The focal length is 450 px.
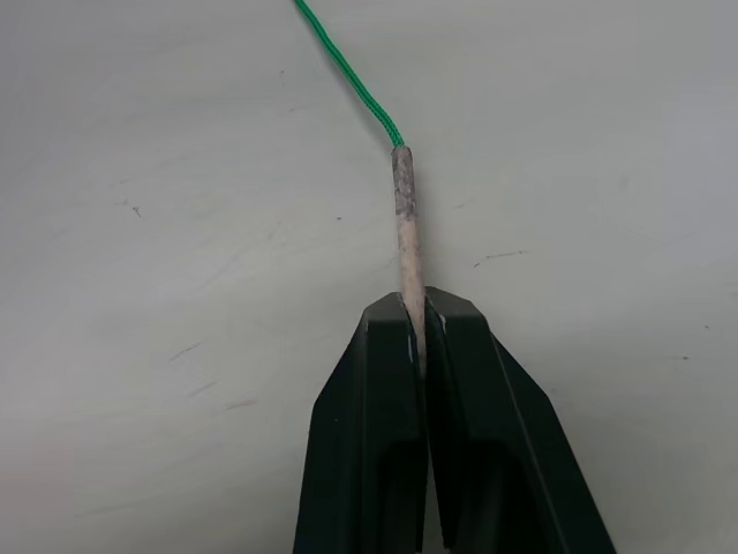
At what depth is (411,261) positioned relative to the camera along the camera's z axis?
9.2cm

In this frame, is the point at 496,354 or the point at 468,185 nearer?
the point at 496,354

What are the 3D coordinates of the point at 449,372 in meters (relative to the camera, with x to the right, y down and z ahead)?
(0.012, 0.015, 0.068)

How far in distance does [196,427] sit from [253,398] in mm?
13

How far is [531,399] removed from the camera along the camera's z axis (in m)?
0.067

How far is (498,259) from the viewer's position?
0.360 feet

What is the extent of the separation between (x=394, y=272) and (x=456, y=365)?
44 mm

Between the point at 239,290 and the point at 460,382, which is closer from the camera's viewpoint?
the point at 460,382

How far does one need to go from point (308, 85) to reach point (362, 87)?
0.061 ft

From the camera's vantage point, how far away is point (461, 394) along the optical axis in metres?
0.064

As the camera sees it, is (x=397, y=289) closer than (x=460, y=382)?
No

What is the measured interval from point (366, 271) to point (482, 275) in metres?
0.028

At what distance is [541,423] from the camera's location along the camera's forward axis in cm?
6.3

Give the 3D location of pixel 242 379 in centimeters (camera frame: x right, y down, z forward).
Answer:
(-2.7, 2.3, 9.8)

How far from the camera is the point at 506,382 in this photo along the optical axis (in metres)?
0.066

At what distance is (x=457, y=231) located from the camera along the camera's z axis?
112mm

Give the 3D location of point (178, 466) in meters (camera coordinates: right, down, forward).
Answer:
(-0.039, 0.040, 0.091)

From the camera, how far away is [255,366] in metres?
0.099

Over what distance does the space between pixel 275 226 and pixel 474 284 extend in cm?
5.1

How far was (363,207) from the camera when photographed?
11.4 centimetres

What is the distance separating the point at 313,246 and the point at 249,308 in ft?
0.070
